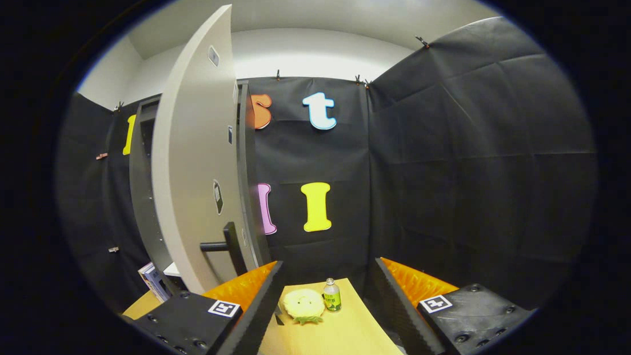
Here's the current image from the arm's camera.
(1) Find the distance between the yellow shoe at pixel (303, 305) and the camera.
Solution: I'd say 28.0 centimeters.
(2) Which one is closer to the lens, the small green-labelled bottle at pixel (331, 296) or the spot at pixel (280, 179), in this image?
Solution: The small green-labelled bottle at pixel (331, 296) is closer to the camera.
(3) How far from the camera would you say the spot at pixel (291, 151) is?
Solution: That's 53.3 centimeters.
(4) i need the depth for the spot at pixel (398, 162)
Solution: That's 47.9 centimeters.
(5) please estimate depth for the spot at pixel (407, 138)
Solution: It's about 44.2 centimeters away.
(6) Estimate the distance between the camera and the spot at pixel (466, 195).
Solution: Somewhere near 27.8 centimeters.
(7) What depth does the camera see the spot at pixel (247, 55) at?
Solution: The spot at pixel (247, 55) sits about 64.5 centimeters away.
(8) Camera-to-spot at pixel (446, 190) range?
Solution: I'd estimate 32.6 centimeters.
